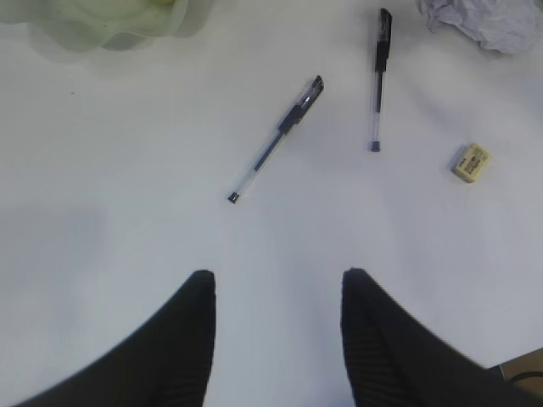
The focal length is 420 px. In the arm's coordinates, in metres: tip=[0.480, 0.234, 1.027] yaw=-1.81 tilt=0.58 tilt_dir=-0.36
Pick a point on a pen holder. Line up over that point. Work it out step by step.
Pen holder: pixel (81, 25)
Spot straight below the gripper: (252, 283)
Offset right in the picture ~ -0.170 m
Offset up in the picture ~ 0.240 m
Picture right, in the arm's axes = (cos(yaw), sin(yaw)) = (cos(-1.81), sin(-1.81)) = (-0.237, -0.972)
Picture up, in the arm's axes = (-sin(yaw), cos(yaw)) = (0.972, -0.237)
Move = offset right * picture right + offset up * picture up = -0.170 * (-0.237, -0.972) + 0.240 * (0.972, -0.237) = (0.274, 0.108) m
New position = tip + move = (0.480, 0.234) + (0.274, 0.108) = (0.754, 0.342) m
Length of the move = sqrt(0.274**2 + 0.108**2) = 0.295 m
Lined up to begin with (within 0.02 m)? 0.295 >= 0.02, so no
